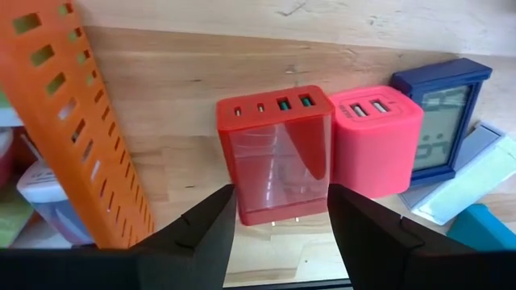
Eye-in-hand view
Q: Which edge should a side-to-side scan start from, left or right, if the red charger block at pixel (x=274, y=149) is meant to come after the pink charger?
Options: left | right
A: right
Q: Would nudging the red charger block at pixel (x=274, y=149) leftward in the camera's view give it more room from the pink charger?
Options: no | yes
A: yes
